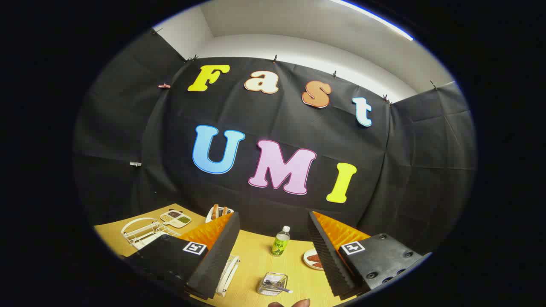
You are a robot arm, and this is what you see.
How much distance separates the camera from the toaster @ (216, 212) in cm? Reply in plain English.
That's 52.9 centimetres.
From where this photo was taken, how far away is the divided tray @ (175, 218) in cm? Reply in plain English.
It's about 52.4 centimetres away.
Is the wooden table @ (251, 255) less than 20 centimetres away from where the picture was taken? (Y/N)
N
